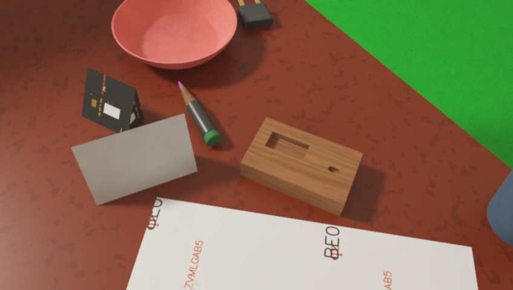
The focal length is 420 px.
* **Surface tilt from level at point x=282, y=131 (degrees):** 1
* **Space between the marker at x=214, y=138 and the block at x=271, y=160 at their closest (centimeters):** 3.5
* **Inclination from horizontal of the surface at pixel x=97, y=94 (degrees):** 58
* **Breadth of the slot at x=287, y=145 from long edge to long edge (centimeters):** 2.0
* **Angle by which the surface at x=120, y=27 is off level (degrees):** 57
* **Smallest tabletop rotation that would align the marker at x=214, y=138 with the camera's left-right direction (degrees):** 61
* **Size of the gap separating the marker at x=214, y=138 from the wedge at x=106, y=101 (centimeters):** 4.6
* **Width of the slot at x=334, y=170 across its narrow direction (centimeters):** 0.6
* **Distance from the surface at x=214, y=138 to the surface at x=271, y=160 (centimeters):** 6.7
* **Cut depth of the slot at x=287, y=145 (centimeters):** 0.7
